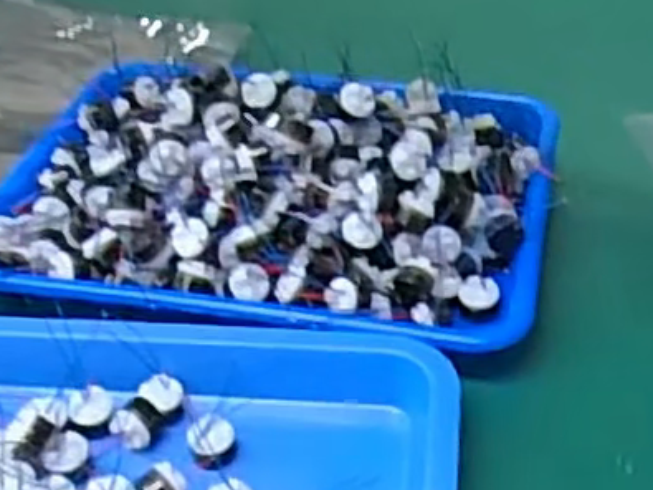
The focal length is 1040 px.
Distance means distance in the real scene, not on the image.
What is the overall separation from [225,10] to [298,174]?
22.30 inches

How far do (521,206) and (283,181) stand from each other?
0.15m

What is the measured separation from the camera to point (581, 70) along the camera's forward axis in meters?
1.24

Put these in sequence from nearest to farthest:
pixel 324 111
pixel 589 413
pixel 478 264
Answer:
pixel 589 413 < pixel 478 264 < pixel 324 111

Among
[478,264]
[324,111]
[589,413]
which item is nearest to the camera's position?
[589,413]

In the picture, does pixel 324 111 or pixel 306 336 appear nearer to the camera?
pixel 306 336

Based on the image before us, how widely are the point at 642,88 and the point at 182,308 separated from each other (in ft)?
2.78

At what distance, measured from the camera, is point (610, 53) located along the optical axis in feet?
4.00

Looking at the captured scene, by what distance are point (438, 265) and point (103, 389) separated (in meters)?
0.19

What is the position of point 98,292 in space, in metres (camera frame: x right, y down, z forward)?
(-0.122, 0.025, 0.569)

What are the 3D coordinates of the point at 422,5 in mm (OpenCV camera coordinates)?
(111, -275, 1191)

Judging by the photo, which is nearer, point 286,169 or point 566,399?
point 566,399

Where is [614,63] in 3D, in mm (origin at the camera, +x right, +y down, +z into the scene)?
(343, -216, 1220)

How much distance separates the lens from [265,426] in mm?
517

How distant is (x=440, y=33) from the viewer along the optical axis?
1202mm

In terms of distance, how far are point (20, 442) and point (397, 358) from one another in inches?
7.19

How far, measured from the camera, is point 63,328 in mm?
510

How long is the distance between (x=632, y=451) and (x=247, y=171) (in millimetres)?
259

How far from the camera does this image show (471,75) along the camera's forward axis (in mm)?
1225

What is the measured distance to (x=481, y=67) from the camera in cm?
122.5

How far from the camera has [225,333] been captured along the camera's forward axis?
53.2 cm

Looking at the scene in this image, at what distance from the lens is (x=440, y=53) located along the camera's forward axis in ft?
3.95
